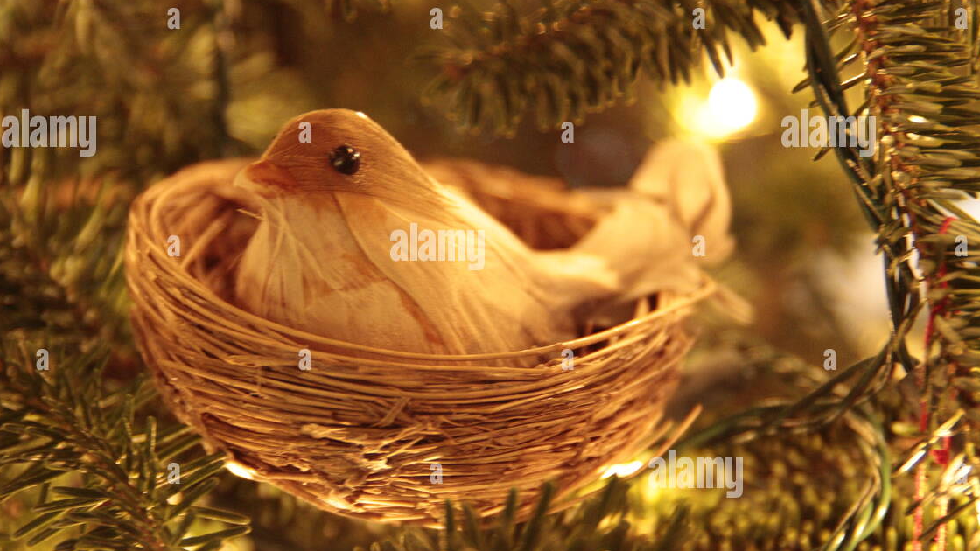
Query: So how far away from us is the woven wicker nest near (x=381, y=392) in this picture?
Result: 17.6 centimetres
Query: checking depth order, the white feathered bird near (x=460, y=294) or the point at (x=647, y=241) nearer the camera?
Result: the white feathered bird near (x=460, y=294)
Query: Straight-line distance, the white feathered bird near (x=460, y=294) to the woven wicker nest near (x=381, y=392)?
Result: 2.8 centimetres
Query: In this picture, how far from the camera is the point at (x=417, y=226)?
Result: 19.6 centimetres
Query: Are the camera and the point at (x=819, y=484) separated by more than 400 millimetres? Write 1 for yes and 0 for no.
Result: 0
